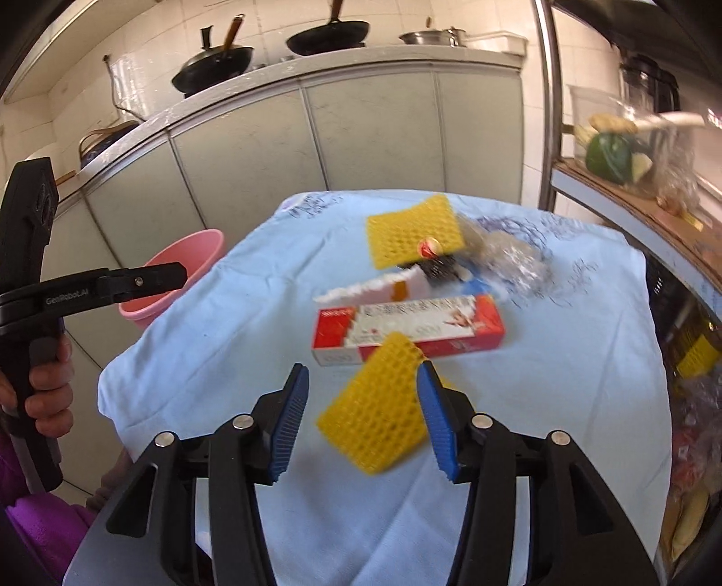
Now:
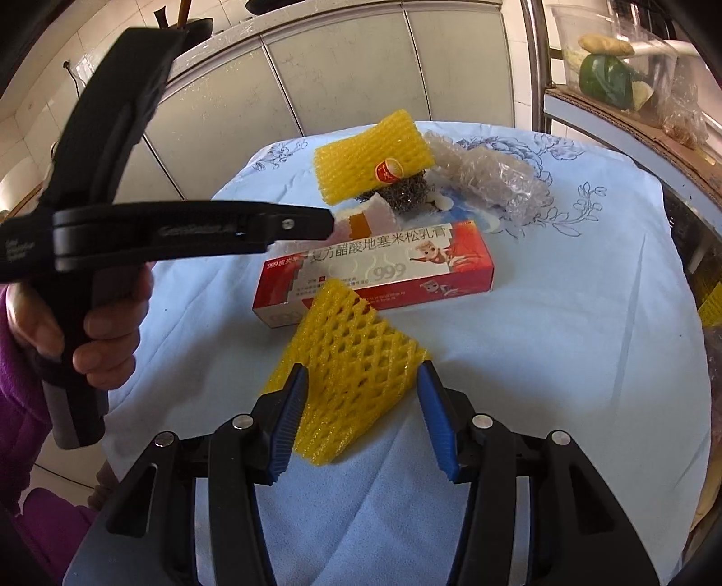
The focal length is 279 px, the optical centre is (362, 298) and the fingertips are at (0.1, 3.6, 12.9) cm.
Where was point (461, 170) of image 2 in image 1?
[483, 250]
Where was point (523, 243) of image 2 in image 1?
[525, 311]
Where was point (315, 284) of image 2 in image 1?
[368, 334]
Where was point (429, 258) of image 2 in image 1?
[457, 322]
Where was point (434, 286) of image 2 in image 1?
[459, 343]
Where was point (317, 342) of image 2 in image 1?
[368, 382]
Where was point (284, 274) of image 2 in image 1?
[340, 323]
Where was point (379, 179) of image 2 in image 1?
[421, 254]
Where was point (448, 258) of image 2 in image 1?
[471, 324]
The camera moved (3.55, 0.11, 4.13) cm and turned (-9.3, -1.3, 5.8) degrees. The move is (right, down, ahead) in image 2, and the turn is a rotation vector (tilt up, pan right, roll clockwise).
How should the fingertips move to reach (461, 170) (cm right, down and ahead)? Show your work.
In image 1: (483, 250)
Lens distortion: significant, but it mostly cancels in the depth
With the camera's turn undone = (483, 250) rotated by (9.3, 1.3, -5.8) degrees = (488, 188)
Disparity in x = 488 - 461 = 27 px
Pixels from centre = 488 - 362 = 126 px
Depth = (focal length * move right - pixels from centre * move ahead) / disparity = (279 * 3.55 - 126 * 4.13) / 27 = (990.45 - 520.38) / 27 = 470.07 / 27 = 17.4 cm
Right of the camera ≈ 7.1 cm
Down from the camera ≈ -9.1 cm
From the fingertips = (right, down, depth) - fingertips = (7.1, -9.1, 17.4) - (0.1, 3.6, 12.9) = (7.0, -12.7, 4.5) cm
If I closed now, would that point be between the fingertips? no
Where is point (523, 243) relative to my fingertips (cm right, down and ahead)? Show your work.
In image 1: (525, 311)
Lens distortion: too large to triangulate
Estimated depth ≈ 15.8 cm
Right of the camera ≈ 10.6 cm
Down from the camera ≈ -3.6 cm
From the fingertips = (right, down, depth) - fingertips = (10.6, -3.6, 15.8) - (0.1, 3.6, 12.9) = (10.5, -7.2, 2.9) cm
If I closed now, would that point be between the fingertips? no
